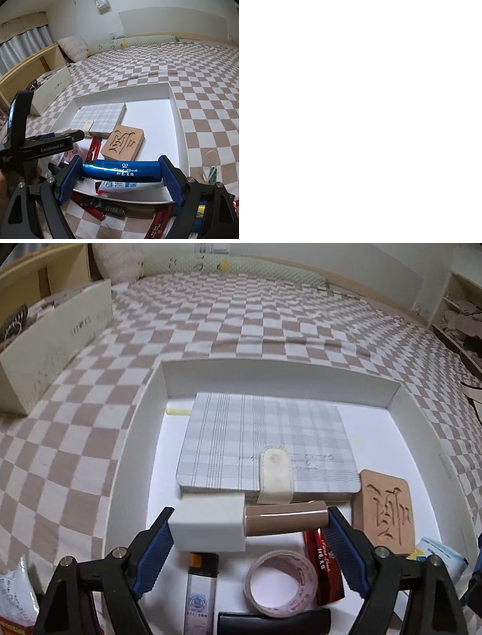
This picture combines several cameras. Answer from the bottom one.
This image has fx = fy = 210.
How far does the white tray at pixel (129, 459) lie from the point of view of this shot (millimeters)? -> About 132mm.
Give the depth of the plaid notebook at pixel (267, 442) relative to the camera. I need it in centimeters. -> 16.9cm from the camera.
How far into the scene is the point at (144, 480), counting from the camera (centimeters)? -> Approximately 15.2cm.
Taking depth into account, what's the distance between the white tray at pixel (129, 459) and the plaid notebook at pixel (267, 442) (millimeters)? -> Close to 108mm.
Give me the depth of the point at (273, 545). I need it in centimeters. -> The camera is 13.7cm from the point at (273, 545).
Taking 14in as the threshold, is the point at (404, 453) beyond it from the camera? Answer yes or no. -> No.
